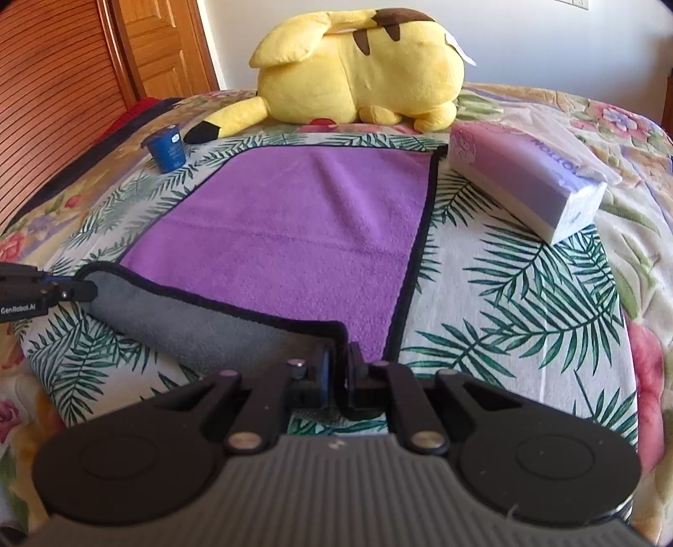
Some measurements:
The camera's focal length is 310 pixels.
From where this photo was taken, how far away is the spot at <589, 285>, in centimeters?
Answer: 18.9cm.
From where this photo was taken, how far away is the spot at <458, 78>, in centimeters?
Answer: 40.0cm.
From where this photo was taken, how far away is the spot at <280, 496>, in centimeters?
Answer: 4.1cm.
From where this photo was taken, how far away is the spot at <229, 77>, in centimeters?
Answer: 155.5cm.
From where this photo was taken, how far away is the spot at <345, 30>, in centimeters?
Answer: 42.3cm.
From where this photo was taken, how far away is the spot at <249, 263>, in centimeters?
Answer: 24.4cm.
